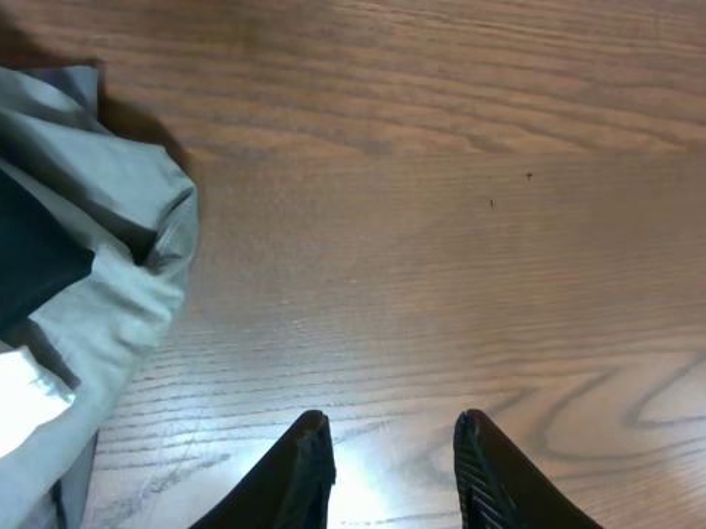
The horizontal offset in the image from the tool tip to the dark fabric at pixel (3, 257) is 5.6 inches left.
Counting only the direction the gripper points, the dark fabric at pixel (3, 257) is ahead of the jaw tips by 3.3 inches.
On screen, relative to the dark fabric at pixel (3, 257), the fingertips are lower.
